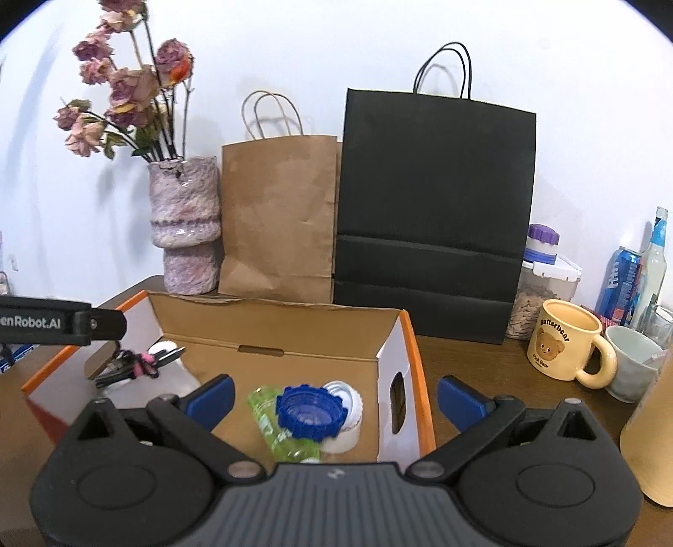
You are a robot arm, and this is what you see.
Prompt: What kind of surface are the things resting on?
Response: A brown tabletop

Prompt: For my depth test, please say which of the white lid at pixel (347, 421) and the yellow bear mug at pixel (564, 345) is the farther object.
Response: The yellow bear mug.

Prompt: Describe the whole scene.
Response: A dark gripper reaches in over a table where an open cardboard box holds a few small items. Behind the box, a vase of flowers and two paper bags stand against a white wall. A mug, a bowl, a can and some other containers are on the right.

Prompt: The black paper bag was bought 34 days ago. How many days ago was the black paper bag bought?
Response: The black paper bag was bought 34 days ago.

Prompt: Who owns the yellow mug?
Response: Can't tell from the photo

